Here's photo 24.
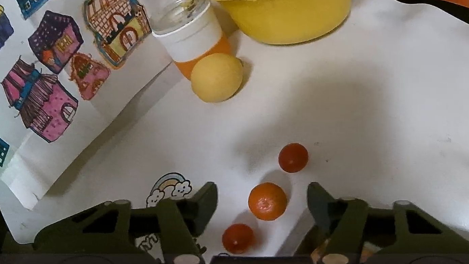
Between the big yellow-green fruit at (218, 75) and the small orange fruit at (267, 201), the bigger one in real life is the big yellow-green fruit.
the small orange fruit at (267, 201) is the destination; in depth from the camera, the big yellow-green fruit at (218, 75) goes closer
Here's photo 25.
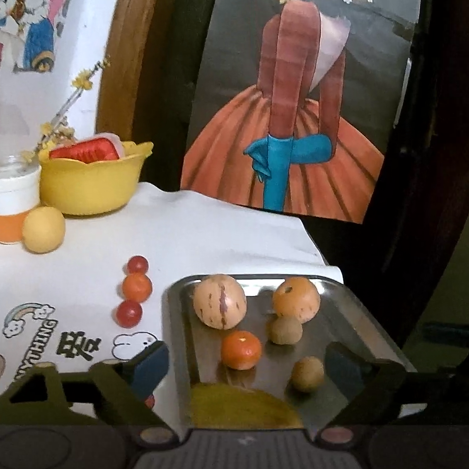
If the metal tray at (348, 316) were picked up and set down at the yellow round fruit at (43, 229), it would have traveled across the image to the left.
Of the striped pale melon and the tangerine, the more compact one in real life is the tangerine.
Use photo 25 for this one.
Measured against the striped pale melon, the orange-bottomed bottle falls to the left in the image.
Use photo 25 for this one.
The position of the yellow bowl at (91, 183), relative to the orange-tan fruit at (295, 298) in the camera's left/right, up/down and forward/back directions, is 260 mm left, 147 mm up and 91 mm forward.
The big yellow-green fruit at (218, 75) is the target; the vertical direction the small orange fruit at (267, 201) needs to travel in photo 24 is up.
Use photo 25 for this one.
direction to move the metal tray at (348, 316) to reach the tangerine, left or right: left
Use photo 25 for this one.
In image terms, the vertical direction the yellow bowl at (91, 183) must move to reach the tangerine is down.
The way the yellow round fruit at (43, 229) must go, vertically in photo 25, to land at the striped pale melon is down.
